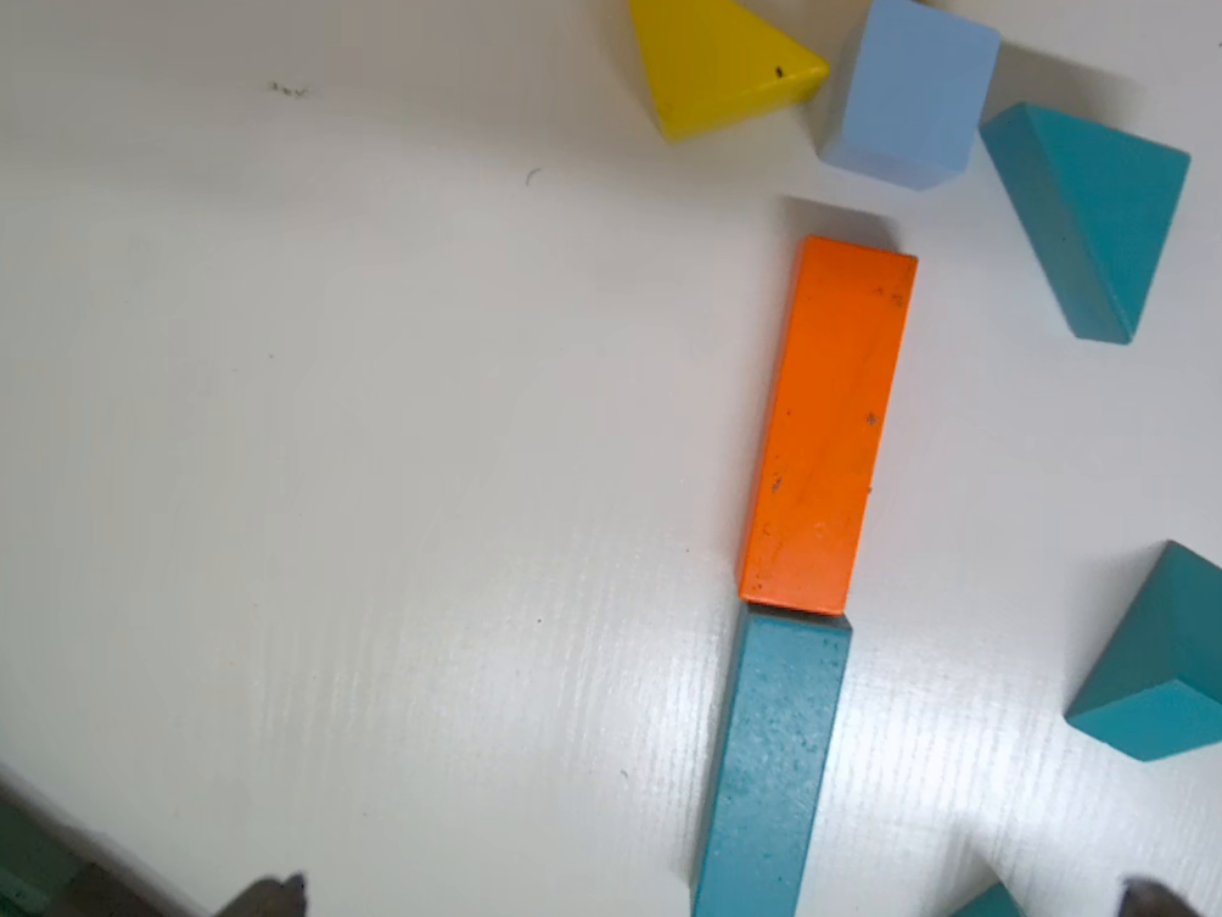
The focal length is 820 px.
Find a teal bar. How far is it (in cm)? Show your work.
Location: (768, 770)
Endpoints: (717, 764), (821, 782)
Size in pixels = √((821 - 717)² + (782 - 764)²) = 106 px
Actual size ≈ 2.9 cm
Depth = focal length · actual size / size in pixels = 820 · 2.9 / 106 = 22.4 cm
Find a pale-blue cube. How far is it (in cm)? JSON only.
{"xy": [913, 87], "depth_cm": 17.9}
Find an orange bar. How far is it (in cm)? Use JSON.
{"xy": [829, 426], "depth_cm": 20.8}
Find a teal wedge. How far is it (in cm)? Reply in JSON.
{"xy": [1089, 214], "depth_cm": 18.6}
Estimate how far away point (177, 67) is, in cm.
20.0
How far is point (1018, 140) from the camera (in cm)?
19.3
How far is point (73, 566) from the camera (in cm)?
22.2
